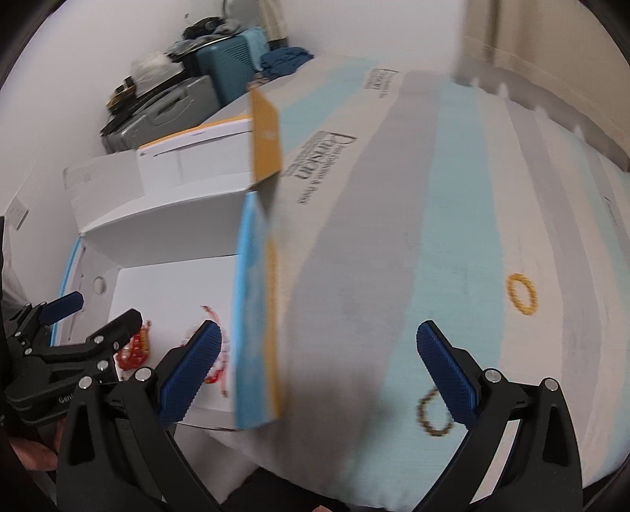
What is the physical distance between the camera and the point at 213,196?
0.253 metres

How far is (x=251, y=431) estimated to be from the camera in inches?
8.96

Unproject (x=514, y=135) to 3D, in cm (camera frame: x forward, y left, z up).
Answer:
(54.6, -65.0, 40.9)

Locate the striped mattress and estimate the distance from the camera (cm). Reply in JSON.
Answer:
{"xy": [394, 236], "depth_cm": 35.5}

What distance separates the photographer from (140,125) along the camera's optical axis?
525 mm

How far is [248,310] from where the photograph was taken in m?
0.200

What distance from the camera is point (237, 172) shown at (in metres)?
0.458

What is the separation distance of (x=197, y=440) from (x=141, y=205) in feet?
1.047

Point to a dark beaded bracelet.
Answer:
[431,412]

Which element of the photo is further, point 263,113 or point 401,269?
point 401,269

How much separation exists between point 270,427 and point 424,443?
0.596 feet

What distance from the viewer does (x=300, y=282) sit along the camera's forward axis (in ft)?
1.059

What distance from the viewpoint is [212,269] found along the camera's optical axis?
340 millimetres

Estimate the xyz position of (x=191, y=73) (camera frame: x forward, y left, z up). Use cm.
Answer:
(68.4, 54.2, 76.5)

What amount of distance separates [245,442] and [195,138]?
0.539 metres

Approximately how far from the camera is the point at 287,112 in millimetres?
633

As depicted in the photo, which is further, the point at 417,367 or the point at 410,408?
the point at 417,367

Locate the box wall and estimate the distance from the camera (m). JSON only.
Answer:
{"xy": [256, 315], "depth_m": 0.220}

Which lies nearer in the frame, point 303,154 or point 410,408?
point 410,408

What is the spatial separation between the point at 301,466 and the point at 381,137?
642 millimetres

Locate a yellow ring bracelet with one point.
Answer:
(522, 294)
